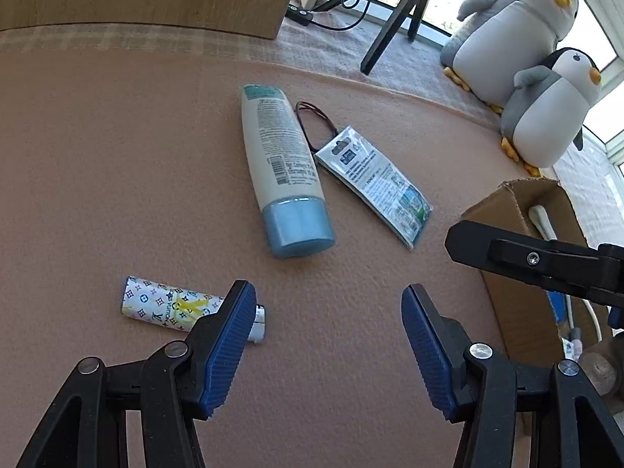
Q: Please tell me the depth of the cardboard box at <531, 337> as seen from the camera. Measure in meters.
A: 0.219 m
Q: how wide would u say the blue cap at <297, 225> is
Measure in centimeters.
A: 4.0 cm
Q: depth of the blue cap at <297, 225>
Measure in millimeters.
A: 188 mm
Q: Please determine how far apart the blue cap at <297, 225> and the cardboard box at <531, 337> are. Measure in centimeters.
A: 22.5 cm
